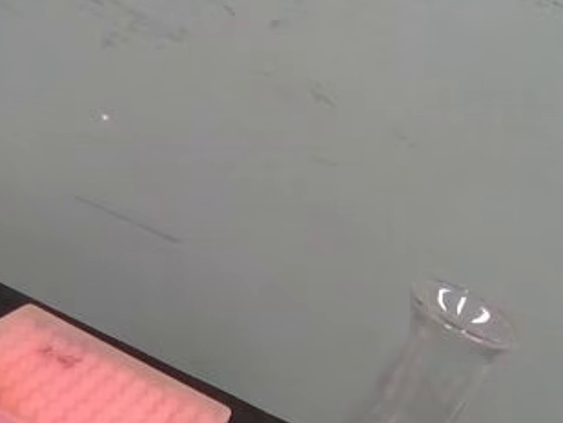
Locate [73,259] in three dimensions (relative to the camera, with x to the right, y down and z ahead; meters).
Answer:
(-0.218, 0.050, 0.736)

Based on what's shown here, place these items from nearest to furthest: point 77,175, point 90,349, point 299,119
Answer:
point 90,349 → point 299,119 → point 77,175

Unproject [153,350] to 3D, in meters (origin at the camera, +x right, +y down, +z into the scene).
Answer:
(-0.135, 0.147, 0.738)

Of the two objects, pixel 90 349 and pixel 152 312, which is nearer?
pixel 90 349

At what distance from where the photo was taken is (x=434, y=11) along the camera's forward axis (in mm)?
612

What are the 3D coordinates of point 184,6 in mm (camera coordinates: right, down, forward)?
(-87, -180, 654)

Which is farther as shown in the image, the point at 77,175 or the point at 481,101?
the point at 77,175

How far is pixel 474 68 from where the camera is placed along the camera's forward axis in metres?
0.61

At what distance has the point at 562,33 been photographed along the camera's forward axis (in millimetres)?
596

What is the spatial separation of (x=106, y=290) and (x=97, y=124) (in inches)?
6.75

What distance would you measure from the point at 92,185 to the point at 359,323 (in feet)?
0.97

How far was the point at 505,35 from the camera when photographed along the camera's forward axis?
60.4 cm

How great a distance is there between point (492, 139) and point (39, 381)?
0.45 meters

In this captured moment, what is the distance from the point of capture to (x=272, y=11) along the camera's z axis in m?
0.64

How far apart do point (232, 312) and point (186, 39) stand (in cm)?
26.1

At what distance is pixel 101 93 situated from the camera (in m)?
0.69

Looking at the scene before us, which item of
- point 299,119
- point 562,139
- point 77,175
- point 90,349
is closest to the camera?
point 90,349

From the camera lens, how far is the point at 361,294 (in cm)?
67.4

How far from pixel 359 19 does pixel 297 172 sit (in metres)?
0.14

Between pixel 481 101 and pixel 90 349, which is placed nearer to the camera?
pixel 90 349

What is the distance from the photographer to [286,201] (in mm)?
671

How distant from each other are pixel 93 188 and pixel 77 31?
0.490ft

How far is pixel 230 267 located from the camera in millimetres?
698
